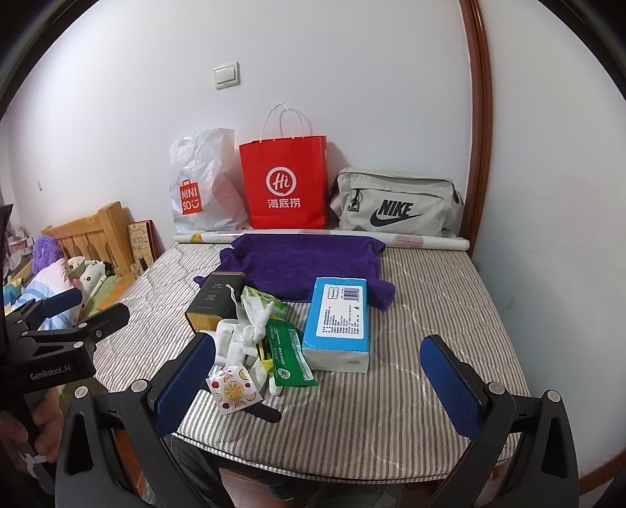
Operator: If you stretched a string from the point at (395, 168) straight to the point at (219, 343), how long would it be? Use m. Round it.
Robot: about 0.69 metres
Operator: how far between the point at (376, 367) and the point at (162, 359)
Use m. Round it.
Robot: about 0.37 metres
Operator: Report the depth value at the point at (312, 103). Use m. Round it.
Robot: about 0.61 metres
